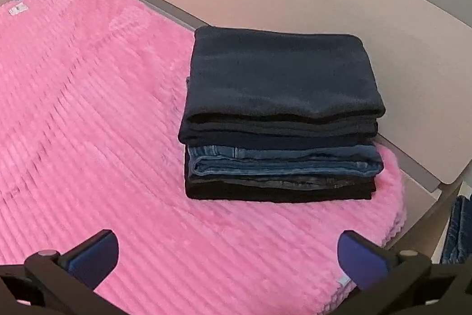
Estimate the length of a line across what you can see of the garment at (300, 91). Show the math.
True size ~ 30.4 cm
Opposite edges: (188, 85), (381, 97)
Size in the image = sqrt((381 - 188)**2 + (97 - 85)**2) = 193 px
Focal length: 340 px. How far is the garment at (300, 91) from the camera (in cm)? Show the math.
Depth = focal length * true size / size in the image = 340 * 30.4 / 193 = 53.6 cm
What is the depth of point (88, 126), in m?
0.732
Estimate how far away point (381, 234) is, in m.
0.587
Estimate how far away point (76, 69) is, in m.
0.862
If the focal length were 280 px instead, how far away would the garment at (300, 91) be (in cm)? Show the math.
Depth = focal length * true size / size in the image = 280 * 30.4 / 193 = 44.1 cm
